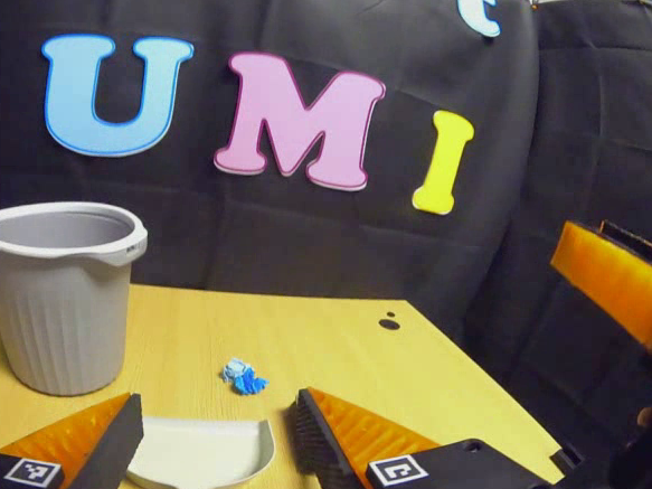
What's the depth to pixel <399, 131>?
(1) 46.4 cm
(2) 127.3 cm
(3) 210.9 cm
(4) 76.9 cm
(4) 76.9 cm
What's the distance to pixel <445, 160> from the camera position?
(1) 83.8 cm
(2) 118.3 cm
(1) 83.8 cm
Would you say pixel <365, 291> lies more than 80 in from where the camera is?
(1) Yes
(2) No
(2) No
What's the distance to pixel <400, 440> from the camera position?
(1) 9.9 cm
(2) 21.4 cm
(1) 9.9 cm
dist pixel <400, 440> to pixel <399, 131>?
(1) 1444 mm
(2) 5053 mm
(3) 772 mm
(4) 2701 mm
(3) 772 mm
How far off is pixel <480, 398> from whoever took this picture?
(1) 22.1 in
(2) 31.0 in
(1) 22.1 in
